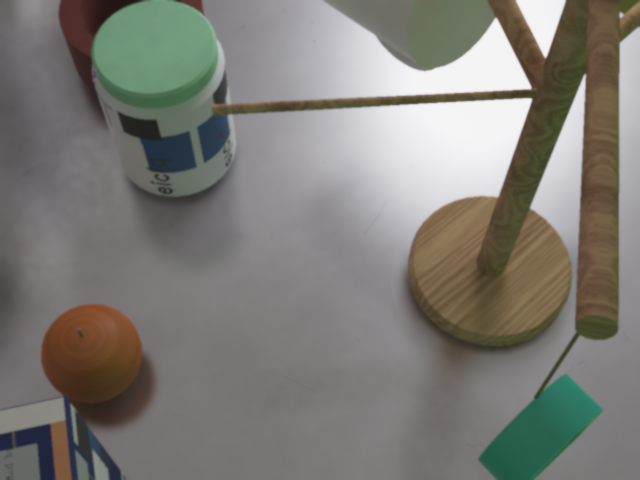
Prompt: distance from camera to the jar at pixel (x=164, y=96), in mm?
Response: 565

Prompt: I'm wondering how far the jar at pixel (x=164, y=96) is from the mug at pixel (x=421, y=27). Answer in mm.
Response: 163

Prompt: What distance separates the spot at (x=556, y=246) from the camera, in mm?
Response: 635

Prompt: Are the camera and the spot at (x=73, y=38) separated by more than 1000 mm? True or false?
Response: False.

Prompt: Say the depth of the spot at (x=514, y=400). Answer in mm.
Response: 597

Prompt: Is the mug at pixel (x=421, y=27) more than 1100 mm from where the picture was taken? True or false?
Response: False.

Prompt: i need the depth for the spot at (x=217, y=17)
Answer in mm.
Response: 749

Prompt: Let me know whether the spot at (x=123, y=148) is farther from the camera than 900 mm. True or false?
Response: False.

